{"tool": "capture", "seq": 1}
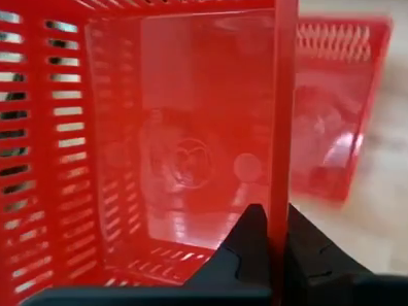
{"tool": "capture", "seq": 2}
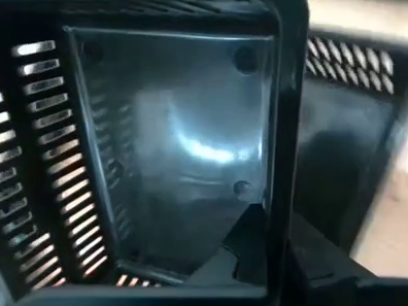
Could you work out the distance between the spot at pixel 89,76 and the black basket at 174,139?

Around 5.1 cm

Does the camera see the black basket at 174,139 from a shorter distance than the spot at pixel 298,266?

Nope

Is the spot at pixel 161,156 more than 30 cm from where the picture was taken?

Nope

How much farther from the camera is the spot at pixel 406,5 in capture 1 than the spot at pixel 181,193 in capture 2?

14.0 cm

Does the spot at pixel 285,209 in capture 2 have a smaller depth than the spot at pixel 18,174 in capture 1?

Yep

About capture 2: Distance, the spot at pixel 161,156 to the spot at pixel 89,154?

Around 3.9 cm

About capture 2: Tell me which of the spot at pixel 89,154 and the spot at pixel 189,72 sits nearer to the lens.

The spot at pixel 189,72

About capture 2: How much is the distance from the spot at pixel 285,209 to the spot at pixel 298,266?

Around 1.3 cm

